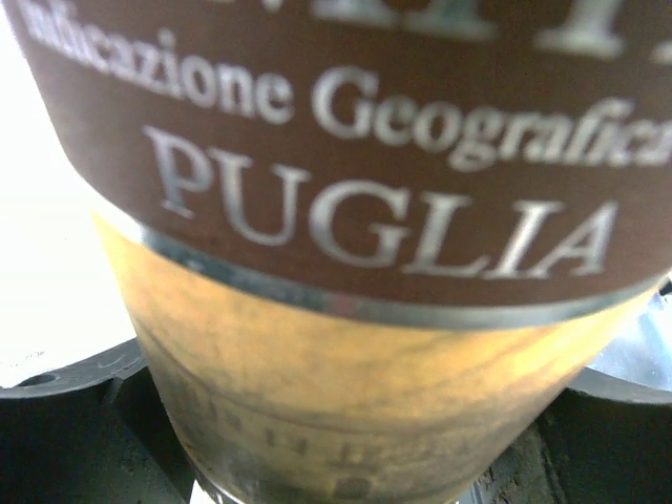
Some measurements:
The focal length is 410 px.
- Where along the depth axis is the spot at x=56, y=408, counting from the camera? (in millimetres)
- 33 millimetres.
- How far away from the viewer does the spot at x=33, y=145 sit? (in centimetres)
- 44.8 centimetres.
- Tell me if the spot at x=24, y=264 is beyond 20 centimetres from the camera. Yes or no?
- Yes.
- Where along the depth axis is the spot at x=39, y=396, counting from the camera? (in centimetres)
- 3.4 centimetres.
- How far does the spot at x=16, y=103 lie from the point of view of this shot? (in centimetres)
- 46.6 centimetres.
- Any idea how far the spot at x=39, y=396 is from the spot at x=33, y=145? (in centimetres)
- 53.5 centimetres.
